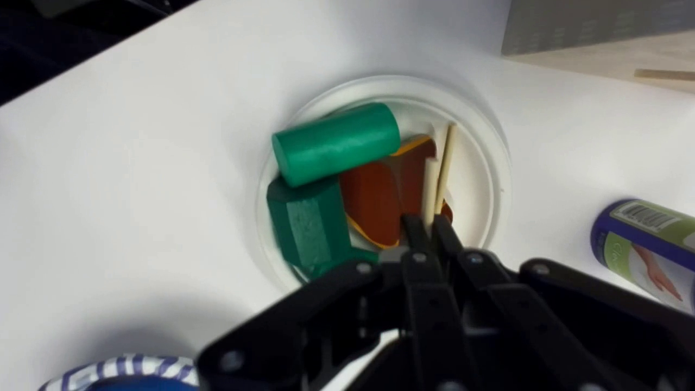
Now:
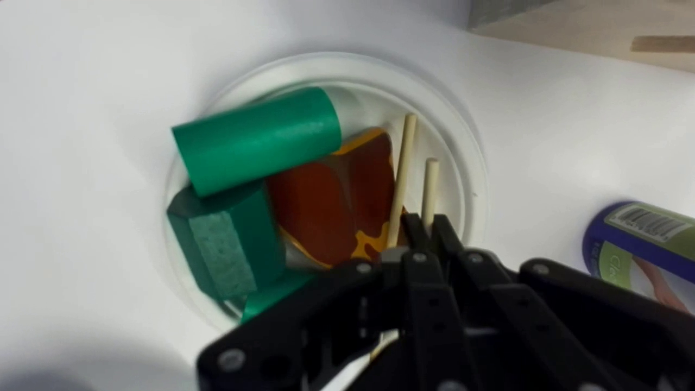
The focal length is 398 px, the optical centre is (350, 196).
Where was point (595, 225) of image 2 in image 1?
[602, 218]
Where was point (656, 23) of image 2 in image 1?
[651, 63]
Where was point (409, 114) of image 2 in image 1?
[451, 124]
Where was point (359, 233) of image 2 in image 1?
hidden
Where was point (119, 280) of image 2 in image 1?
[214, 252]
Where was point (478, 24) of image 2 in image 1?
[511, 53]
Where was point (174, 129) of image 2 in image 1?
[276, 135]
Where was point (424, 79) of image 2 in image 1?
[463, 95]
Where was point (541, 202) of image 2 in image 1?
[556, 198]
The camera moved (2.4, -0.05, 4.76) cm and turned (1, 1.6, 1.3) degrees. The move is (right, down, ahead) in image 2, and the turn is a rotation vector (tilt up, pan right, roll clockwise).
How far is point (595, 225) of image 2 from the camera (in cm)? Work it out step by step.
Same point in image 1: (602, 218)
Lens distortion: small
With the camera's turn undone = (602, 218) rotated by (-1, -1.6, -1.3) degrees = (587, 219)
Parallax in x = 587 - 595 = -8 px, too small to triangulate
Depth by eye ~ 22.6 cm
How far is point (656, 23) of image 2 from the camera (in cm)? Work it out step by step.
Same point in image 1: (651, 63)
Lens distortion: small
With the camera's turn undone = (651, 63) rotated by (-1, -1.6, -1.3) degrees = (629, 67)
Parallax in y = 67 - 23 = 44 px
Pixels from centre = 67 - 196 = -129 px
Depth = (focal length * move down - pixels from centre * move ahead) / parallax = (398 * (-0.05) - (-129) * 4.76) / 44 = (-19.9 - (-614.04)) / 44 = 594.14 / 44 = 13.5 cm
